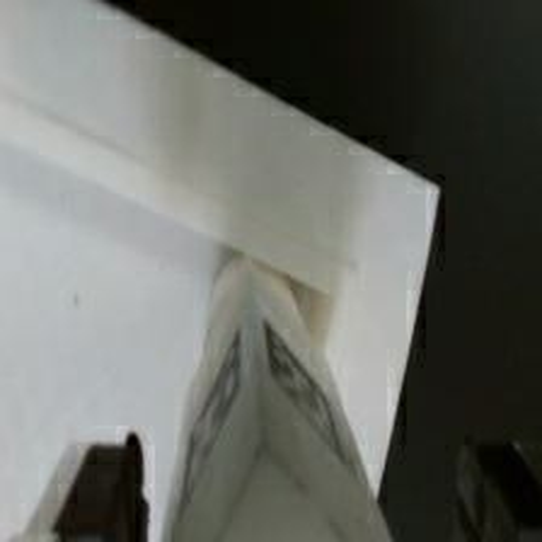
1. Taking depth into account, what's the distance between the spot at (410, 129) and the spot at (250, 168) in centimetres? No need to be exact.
approx. 7 centimeters
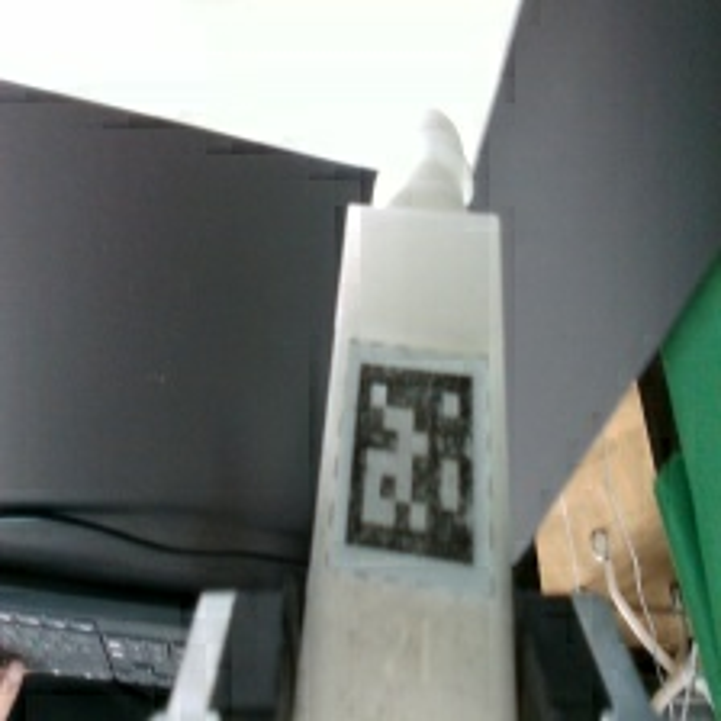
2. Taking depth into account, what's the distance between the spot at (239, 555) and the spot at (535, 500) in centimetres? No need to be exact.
approx. 24 centimeters
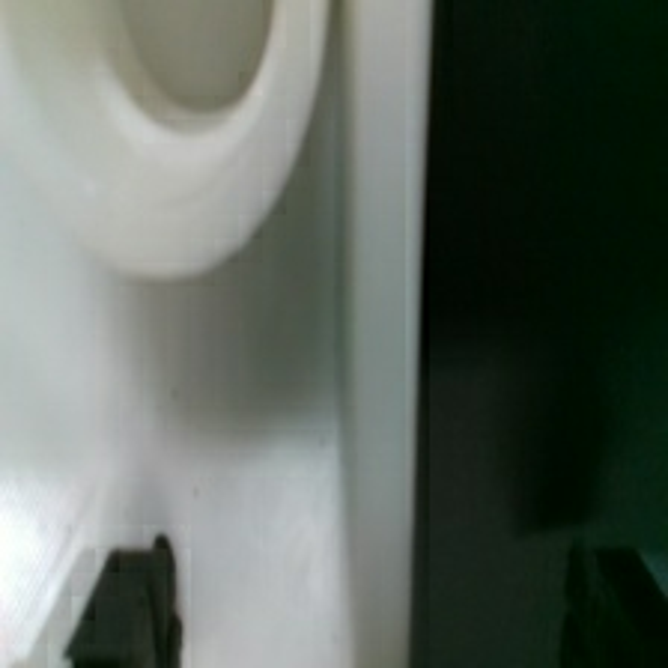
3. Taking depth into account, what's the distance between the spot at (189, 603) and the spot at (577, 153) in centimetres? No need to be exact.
approx. 9 centimeters
